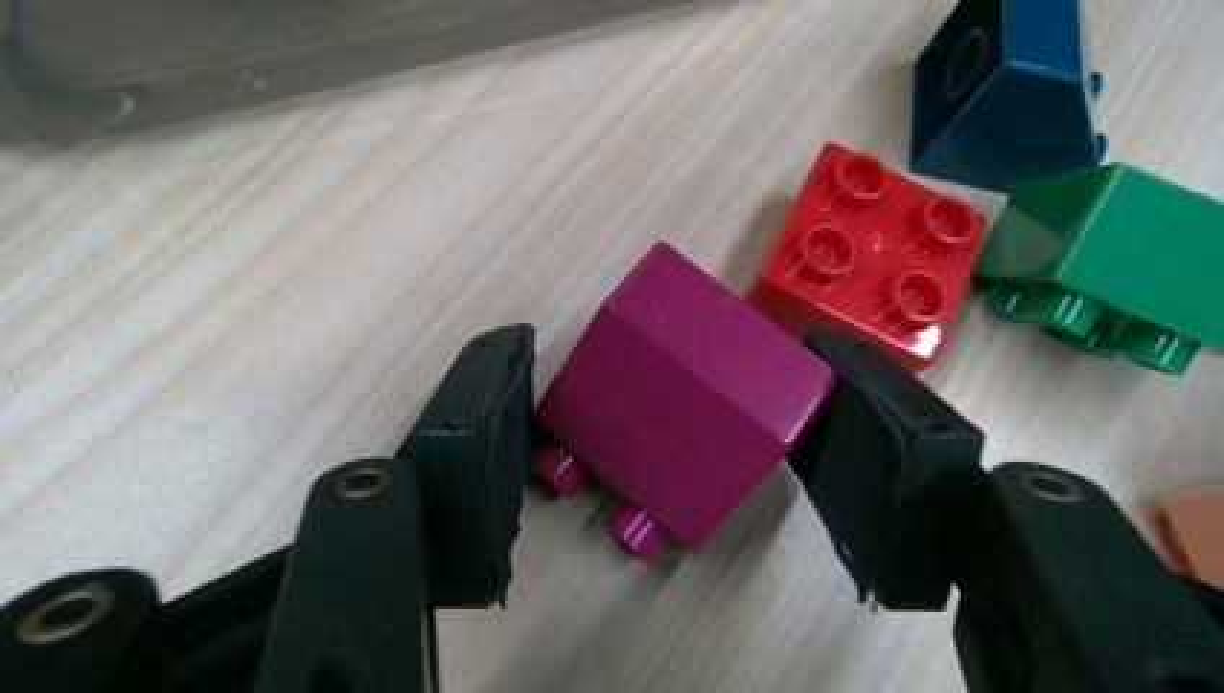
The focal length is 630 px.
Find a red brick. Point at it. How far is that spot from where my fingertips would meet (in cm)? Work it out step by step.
Where the fingertips would meet: pixel (664, 388), depth ≈ 11.4 cm
Red brick: pixel (870, 252), depth ≈ 10.6 cm
Ahead = object depth - fingertip depth = 10.6 - 11.4 = -0.8 cm
Right of the fingertips ≈ 3.4 cm
Down from the fingertips ≈ -2.3 cm
Total distance = √(ahead² + right² + down²) = √((-0.8)² + 3.4² + (-2.3)²) = 4.2 cm
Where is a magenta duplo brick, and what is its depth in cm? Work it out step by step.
Pixel: (679, 388)
Opposite edges: (579, 343), (758, 480)
Size in pixels = √((758 - 579)² + (480 - 343)²) = 225 px
Actual size ≈ 2.9 cm
Depth = focal length · actual size / size in pixels = 630 · 2.9 / 225 = 8.1 cm
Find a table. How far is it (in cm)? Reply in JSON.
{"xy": [290, 316], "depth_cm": 11.6}
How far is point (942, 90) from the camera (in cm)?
13.1
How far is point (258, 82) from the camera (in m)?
0.13
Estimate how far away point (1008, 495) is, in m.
0.06
